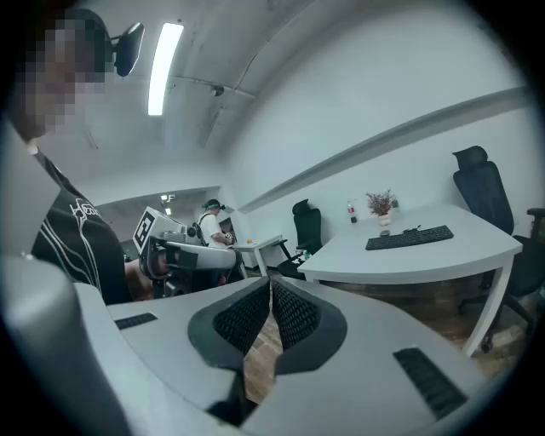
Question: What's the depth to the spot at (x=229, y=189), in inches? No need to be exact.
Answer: 112 in

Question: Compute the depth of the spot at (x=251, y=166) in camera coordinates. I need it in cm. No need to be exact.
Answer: 212 cm

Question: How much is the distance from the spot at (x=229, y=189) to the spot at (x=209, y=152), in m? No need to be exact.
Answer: 1.06 m

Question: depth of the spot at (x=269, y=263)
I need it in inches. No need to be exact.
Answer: 103 in

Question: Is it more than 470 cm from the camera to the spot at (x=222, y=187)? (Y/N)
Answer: N

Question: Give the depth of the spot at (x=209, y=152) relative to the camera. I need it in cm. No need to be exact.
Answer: 272 cm

